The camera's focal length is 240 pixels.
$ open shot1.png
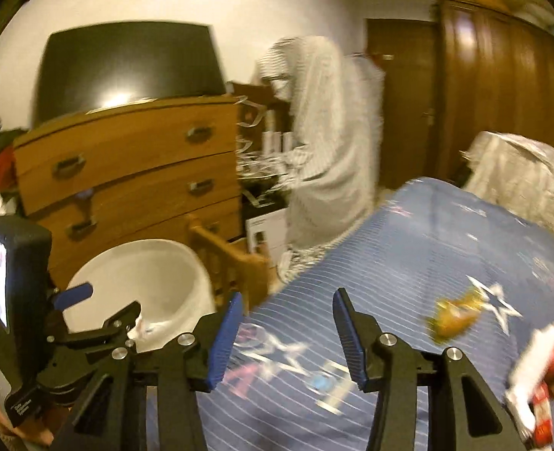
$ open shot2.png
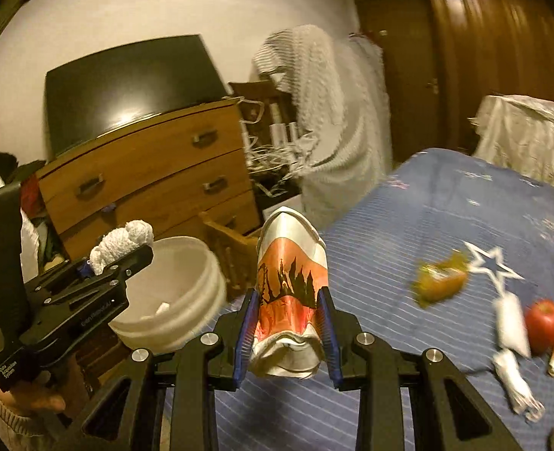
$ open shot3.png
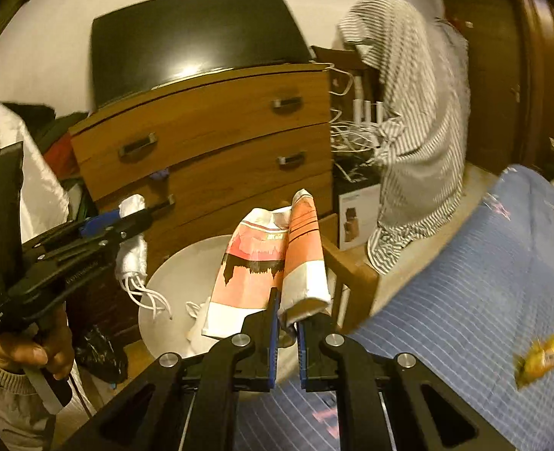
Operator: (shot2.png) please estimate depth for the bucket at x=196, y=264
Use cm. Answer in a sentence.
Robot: I'd say 48.3 centimetres.
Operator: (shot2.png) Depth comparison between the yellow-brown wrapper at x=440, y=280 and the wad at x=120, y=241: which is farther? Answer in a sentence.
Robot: The farther one is the yellow-brown wrapper.
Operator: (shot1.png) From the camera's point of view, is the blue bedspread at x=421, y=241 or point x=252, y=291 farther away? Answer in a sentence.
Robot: That would be the blue bedspread at x=421, y=241.
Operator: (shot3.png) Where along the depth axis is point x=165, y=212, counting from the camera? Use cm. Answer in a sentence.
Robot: I'd estimate 62.0 centimetres.
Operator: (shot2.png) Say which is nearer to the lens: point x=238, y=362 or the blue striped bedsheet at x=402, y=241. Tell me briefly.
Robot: Closer: point x=238, y=362
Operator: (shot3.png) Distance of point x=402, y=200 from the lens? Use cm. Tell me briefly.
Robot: Depth: 100.5 centimetres.
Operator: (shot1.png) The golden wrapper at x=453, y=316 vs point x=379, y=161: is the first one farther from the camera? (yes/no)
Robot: no
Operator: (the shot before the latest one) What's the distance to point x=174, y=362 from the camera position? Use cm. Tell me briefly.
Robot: Looks like 6.7 centimetres.
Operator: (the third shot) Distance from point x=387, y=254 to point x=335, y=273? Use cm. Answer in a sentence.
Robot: The distance is about 77.9 centimetres.
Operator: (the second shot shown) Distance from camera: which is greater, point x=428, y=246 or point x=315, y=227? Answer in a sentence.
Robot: It would be point x=315, y=227.
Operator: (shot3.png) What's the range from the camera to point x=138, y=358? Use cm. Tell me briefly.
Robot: Depth: 69.9 centimetres.
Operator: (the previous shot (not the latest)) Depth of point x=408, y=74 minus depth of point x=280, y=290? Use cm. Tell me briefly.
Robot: 169.4 centimetres, approximately.
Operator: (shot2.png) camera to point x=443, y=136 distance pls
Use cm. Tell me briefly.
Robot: Estimated at 185.1 centimetres.
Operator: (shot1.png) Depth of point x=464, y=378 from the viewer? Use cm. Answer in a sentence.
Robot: Point x=464, y=378 sits about 4.4 centimetres away.
